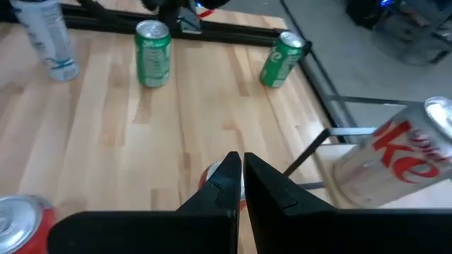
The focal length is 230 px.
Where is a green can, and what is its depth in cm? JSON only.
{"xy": [152, 37], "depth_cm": 39.4}
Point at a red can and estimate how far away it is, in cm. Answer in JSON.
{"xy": [27, 212], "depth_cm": 20.5}
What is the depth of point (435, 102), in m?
0.191
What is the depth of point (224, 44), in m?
0.648
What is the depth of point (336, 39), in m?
2.649
